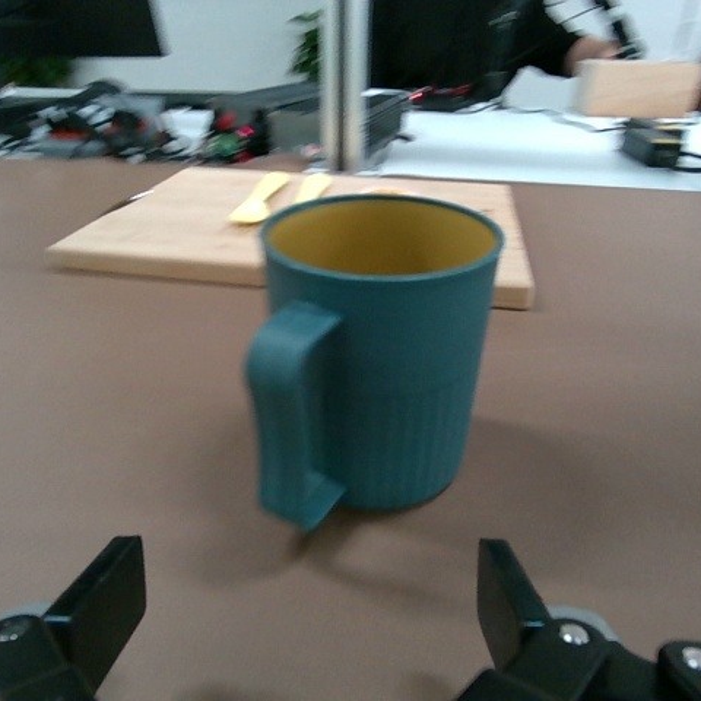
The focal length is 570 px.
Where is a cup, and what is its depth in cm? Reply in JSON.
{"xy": [370, 352], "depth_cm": 17.1}
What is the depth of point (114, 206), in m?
0.518
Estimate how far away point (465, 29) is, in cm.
128.4
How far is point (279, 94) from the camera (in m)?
0.865
